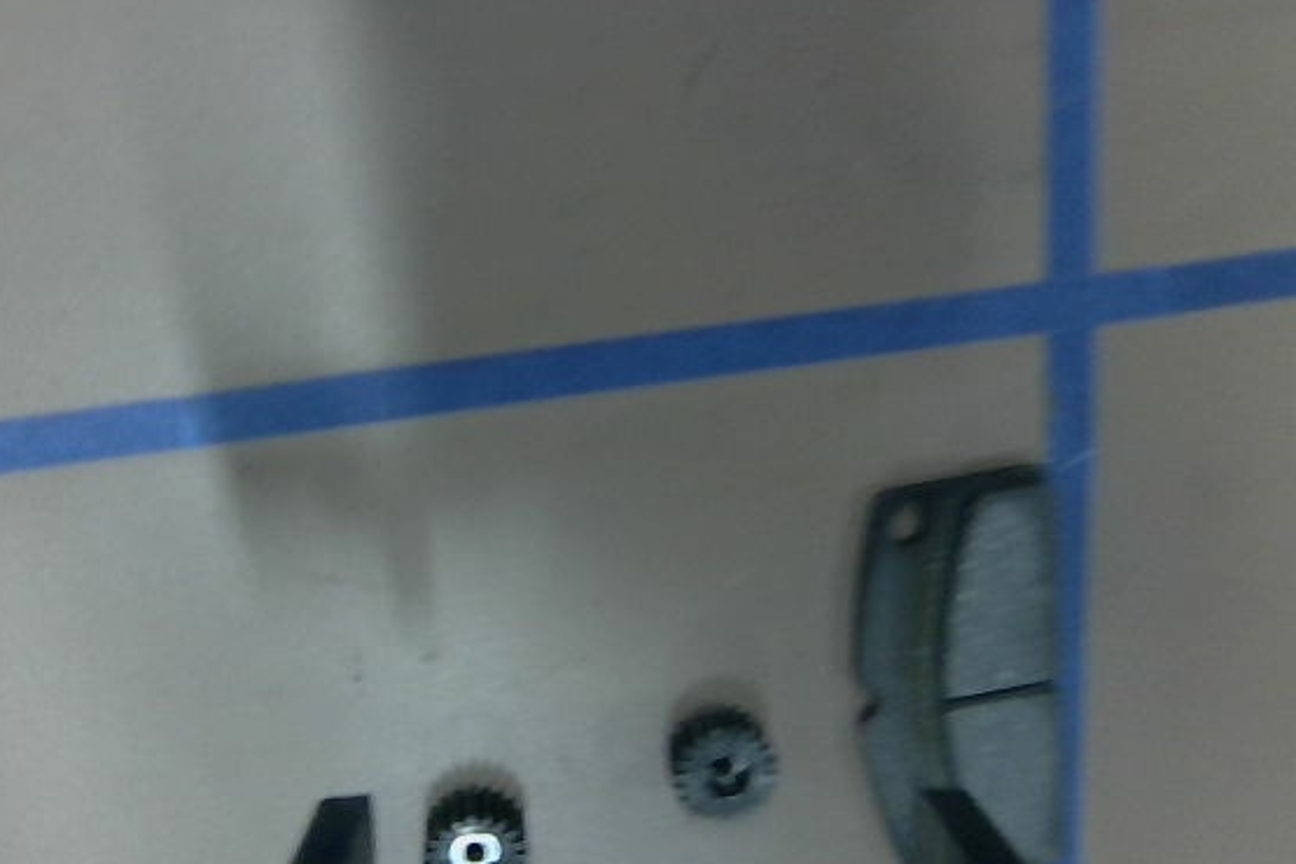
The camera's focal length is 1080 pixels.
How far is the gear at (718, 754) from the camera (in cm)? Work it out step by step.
True span: about 2.2 cm
Opposite edges: (704, 710), (737, 810)
Span in the image = sqrt((737 - 704)^2 + (810 - 710)^2) = 105 px
Depth = focal length * true span / span in the image = 1080 * 2.2 / 105 = 22.6 cm
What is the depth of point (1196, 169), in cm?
20.8
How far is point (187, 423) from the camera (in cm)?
20.3
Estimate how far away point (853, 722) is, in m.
0.232
